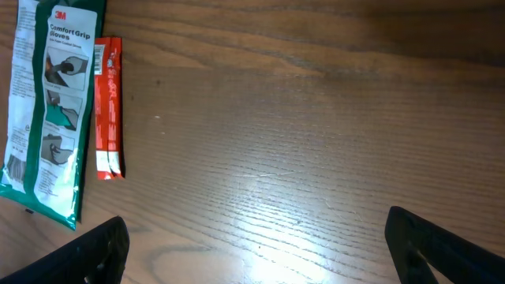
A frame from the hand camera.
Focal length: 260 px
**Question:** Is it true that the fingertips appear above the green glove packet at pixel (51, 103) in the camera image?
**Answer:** no

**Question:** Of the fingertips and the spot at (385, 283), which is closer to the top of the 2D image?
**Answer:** the fingertips

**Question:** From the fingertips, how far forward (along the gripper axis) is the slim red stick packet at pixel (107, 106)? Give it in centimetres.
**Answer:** 19.4 centimetres

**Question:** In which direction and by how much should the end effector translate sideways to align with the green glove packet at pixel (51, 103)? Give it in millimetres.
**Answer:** 233 millimetres to the left

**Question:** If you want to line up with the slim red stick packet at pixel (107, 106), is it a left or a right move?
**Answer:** left

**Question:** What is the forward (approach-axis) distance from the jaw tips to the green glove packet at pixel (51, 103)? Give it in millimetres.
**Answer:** 213 millimetres

